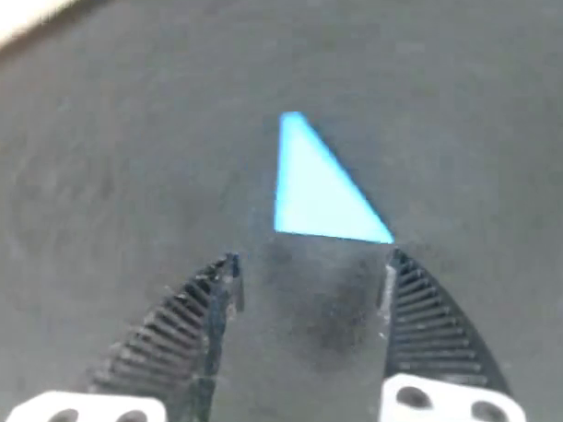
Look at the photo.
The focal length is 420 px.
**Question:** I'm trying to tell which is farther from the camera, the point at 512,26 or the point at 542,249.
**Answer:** the point at 542,249

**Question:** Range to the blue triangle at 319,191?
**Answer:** ~5.1 in

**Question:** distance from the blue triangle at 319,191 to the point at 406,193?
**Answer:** ~1.1 in

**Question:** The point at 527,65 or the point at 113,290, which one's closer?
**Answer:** the point at 527,65

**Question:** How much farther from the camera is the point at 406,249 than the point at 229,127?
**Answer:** ~0.8 in

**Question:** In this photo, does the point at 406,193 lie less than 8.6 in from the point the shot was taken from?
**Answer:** yes

